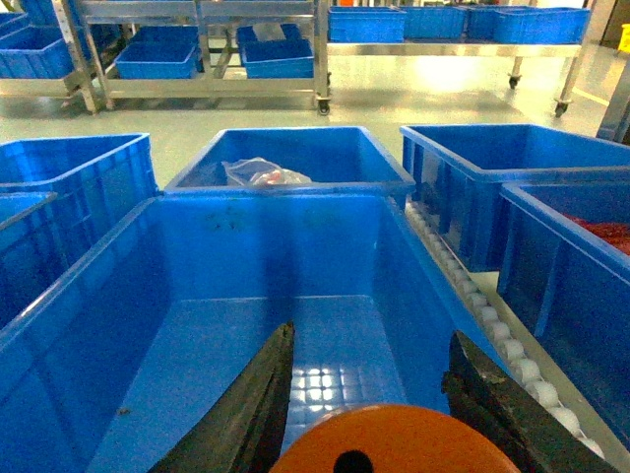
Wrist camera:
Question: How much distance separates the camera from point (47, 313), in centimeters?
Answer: roughly 29.5 cm

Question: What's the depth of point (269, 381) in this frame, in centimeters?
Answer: roughly 7.8 cm

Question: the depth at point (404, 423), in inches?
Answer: roughly 2.5 in

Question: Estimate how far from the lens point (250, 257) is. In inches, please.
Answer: roughly 21.7 in

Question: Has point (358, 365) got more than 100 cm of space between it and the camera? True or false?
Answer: false

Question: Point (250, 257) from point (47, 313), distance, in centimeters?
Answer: roughly 27.9 cm

